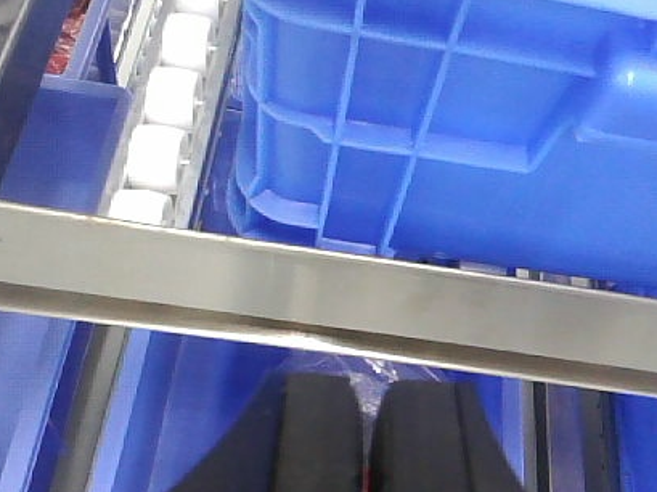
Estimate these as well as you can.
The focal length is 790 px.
How far does the surface at (142, 151) lie from the point of view of this shot? Measure in cm. Tell me briefly. -> Somewhere near 37.0 cm.
So how far away from us is the surface at (445, 483) in this picture? Measure in cm. Tell me briefly. -> The depth is 9.4 cm.
Could you check if the surface at (277, 385) is closer to the camera than 20 cm? Yes or no? -> yes
When you look at this picture and think about how far things are from the camera, which would you say is nearer, the surface at (463, 473) or the surface at (627, 380)? Tell me briefly. -> That would be the surface at (463, 473).
